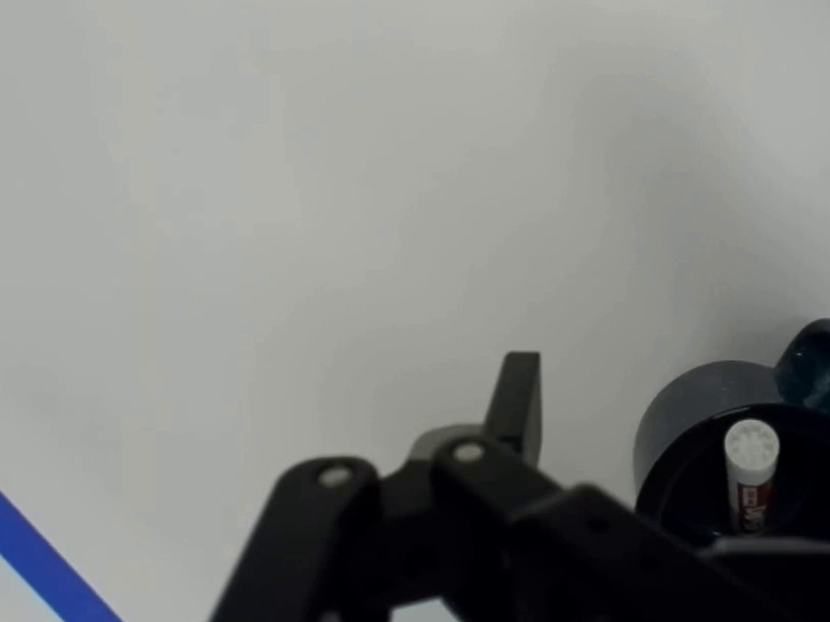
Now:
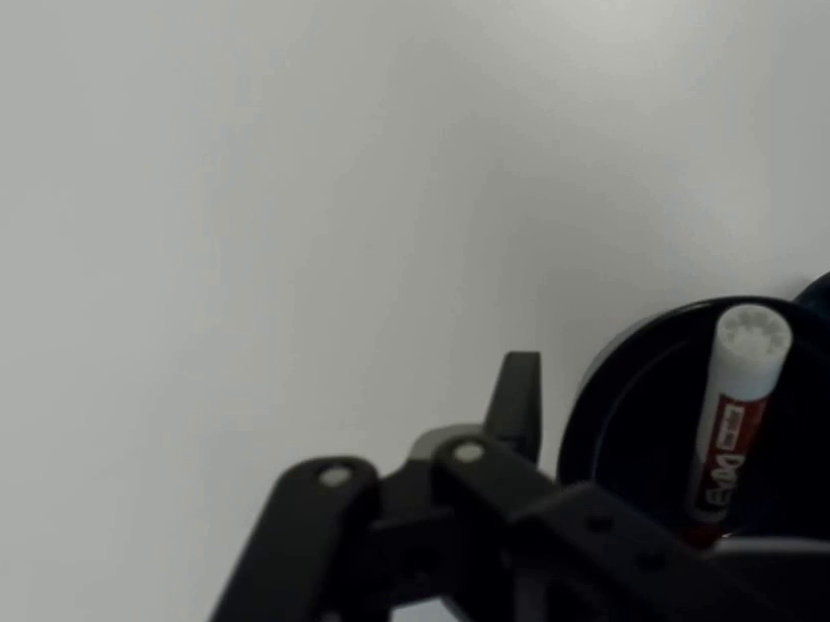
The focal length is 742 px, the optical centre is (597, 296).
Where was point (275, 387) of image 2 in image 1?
hidden
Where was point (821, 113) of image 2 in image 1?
[786, 182]
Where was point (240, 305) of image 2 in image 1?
[361, 431]
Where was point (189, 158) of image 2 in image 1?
[293, 329]
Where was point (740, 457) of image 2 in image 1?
[762, 507]
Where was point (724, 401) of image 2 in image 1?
[741, 486]
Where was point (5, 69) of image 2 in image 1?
[136, 291]
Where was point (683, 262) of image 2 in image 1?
[695, 327]
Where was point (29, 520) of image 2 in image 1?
hidden
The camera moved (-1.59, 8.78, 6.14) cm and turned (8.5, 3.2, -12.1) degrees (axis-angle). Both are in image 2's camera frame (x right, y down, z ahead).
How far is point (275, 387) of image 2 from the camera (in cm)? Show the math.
In image 1: hidden, so can't triangulate
Depth ≈ 28.6 cm
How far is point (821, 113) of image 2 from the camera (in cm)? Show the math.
In image 1: (786, 182)
Lens distortion: small
Corrected for the turn = (786, 182) rotated by (-8.5, -3.2, 12.1) degrees = (749, 330)
Parallax in y = 330 - 113 = 217 px
Pixels from centre = 330 - 296 = 34 px
Depth = (focal length · move down - pixels from centre · move ahead) / parallax = (742 · 8.78 - 34 · 6.14) / 217 = (6514.76 - 208.76) / 217 = 6306 / 217 = 29.1 cm
